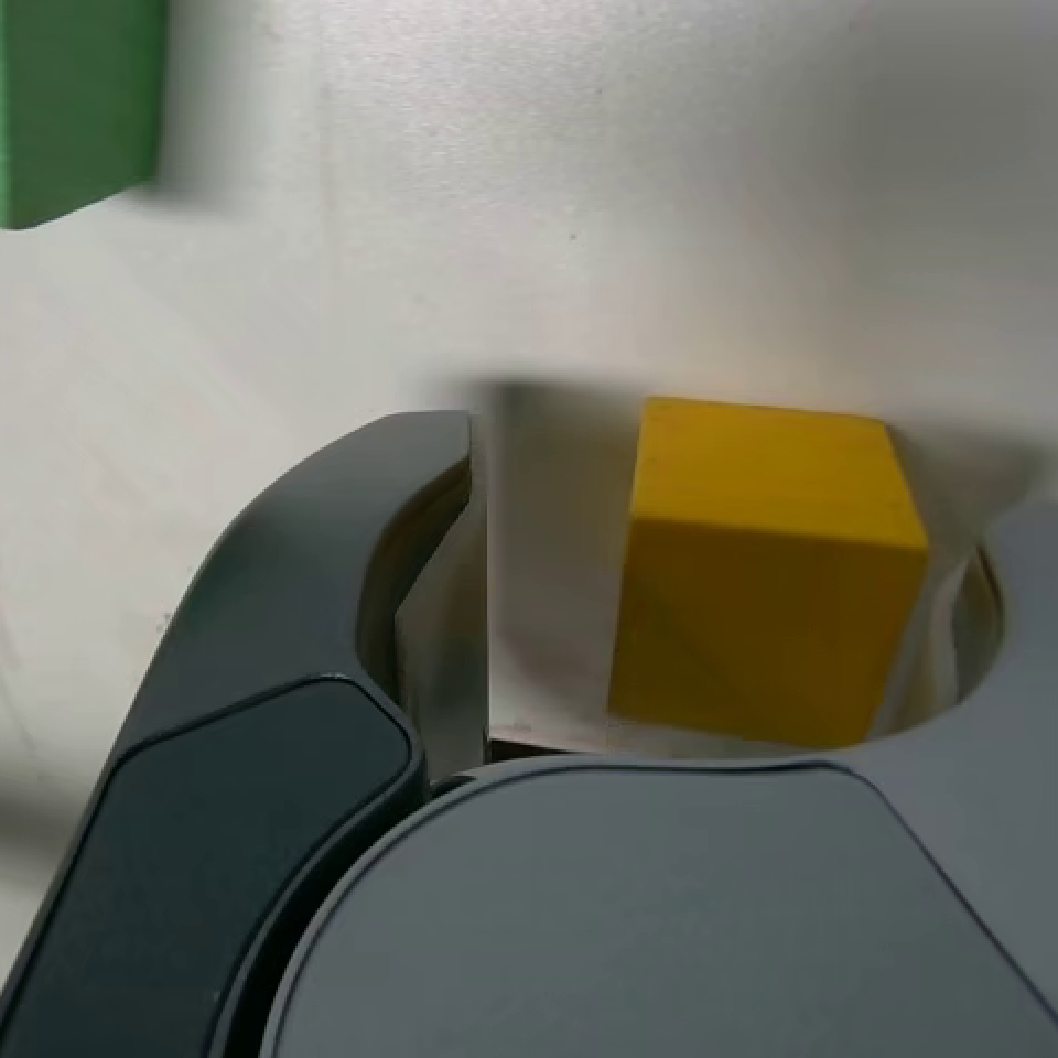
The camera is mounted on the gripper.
[request] width of the yellow cube located at (x=776, y=538)?
A. 0.5 cm
B. 3.7 cm
C. 1.9 cm
D. 1.0 cm
[reply] B
